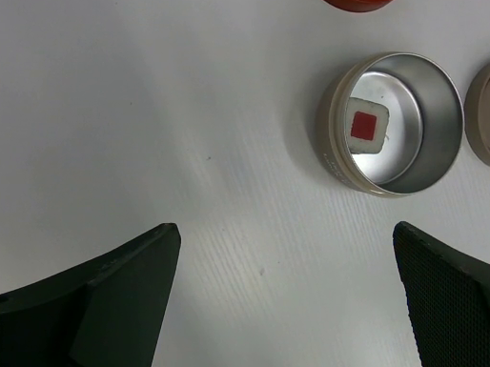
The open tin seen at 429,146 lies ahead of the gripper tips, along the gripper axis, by 7 inches.
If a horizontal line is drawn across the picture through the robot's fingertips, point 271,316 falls below it.
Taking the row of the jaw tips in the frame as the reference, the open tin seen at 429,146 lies above it.
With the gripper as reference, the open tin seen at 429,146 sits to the right.
